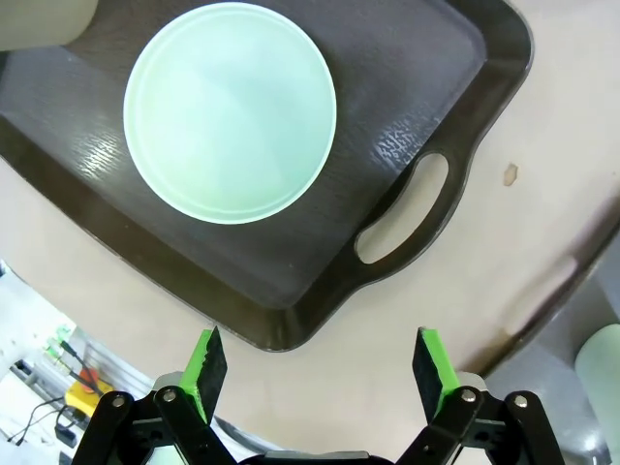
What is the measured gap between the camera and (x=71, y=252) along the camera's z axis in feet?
0.93

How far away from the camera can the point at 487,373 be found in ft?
0.84

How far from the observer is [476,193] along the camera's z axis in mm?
218

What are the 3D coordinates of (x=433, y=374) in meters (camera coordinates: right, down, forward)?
(0.041, 0.045, 0.108)

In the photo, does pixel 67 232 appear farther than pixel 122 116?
Yes

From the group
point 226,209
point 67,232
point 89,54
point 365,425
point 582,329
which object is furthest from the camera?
point 365,425

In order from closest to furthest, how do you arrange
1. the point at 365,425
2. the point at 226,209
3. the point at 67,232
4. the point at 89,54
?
the point at 226,209 → the point at 89,54 → the point at 67,232 → the point at 365,425

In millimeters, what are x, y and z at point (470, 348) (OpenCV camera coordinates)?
(134, 92, 269)

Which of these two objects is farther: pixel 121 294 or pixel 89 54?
pixel 121 294

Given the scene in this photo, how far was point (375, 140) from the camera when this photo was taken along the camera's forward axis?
0.21 meters

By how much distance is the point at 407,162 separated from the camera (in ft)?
0.70

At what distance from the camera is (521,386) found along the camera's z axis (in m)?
0.28

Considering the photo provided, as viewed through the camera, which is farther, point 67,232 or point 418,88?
point 67,232

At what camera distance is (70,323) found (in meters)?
0.49

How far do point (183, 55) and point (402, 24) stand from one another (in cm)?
12.7

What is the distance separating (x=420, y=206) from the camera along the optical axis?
0.727ft

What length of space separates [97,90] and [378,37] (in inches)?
8.00

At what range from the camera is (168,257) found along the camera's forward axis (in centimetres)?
25.6

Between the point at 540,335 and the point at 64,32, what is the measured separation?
445 millimetres

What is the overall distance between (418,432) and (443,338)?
132 mm

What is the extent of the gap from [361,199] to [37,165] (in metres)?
0.27

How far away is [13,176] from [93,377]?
0.43 m

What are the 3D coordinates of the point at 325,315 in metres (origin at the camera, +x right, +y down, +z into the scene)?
(0.010, 0.052, 0.240)
